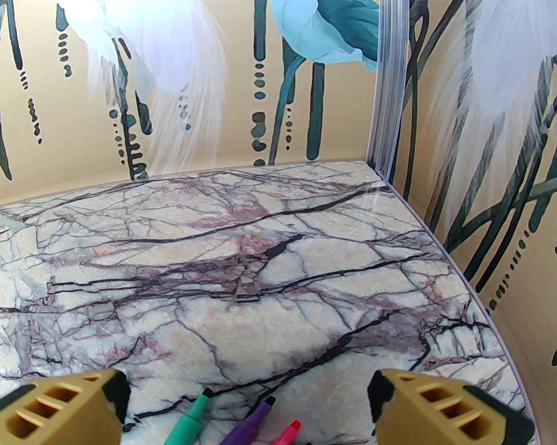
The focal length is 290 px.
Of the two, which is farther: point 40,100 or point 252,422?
point 40,100

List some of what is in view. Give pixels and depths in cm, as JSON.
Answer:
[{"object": "pink pen", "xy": [290, 432], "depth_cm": 14.1}, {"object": "purple pen", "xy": [254, 421], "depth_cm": 14.7}, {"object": "teal pen", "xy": [191, 416], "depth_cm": 14.9}]

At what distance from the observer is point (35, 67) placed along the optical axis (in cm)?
29.2

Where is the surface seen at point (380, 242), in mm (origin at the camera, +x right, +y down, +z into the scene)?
(135, 18, 284)

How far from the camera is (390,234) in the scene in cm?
29.4

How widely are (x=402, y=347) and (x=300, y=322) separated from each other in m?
0.086

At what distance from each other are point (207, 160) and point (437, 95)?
357mm

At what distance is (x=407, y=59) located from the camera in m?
0.339

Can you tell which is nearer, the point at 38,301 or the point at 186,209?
the point at 38,301

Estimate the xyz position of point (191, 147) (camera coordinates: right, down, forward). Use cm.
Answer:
(-8.9, -11.8, 42.7)

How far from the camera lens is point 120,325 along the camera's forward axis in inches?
8.45

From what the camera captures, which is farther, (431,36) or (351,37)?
(351,37)

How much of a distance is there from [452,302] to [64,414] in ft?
0.948

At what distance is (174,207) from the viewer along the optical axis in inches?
13.64

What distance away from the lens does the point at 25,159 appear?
1.237ft

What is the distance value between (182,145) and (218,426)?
0.378 m

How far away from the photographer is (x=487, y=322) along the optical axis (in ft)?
0.619

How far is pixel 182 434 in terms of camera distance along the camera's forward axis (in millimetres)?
138
